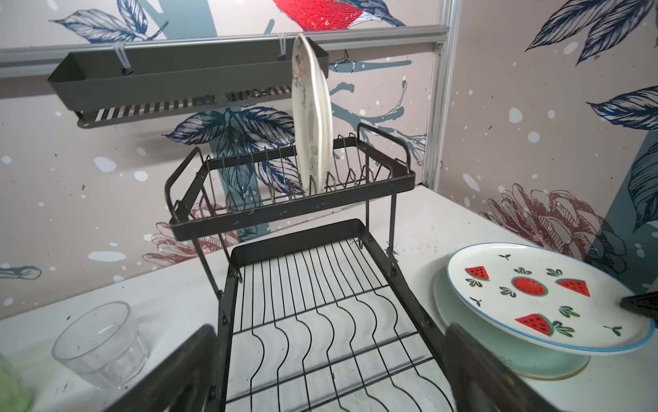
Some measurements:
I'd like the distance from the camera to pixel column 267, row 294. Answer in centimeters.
42.8
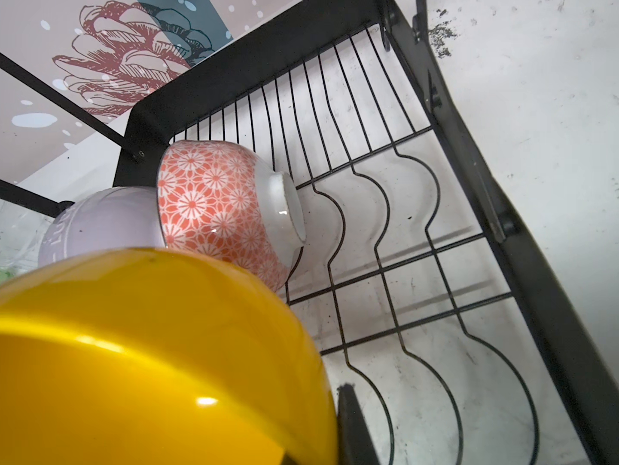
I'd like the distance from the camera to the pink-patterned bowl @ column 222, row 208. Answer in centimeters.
15.7
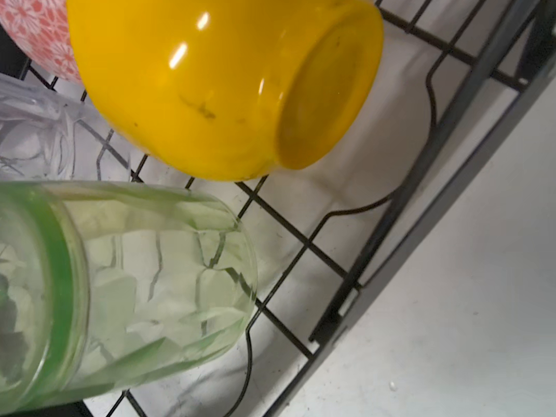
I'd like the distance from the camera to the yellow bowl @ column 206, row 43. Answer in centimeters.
10.0
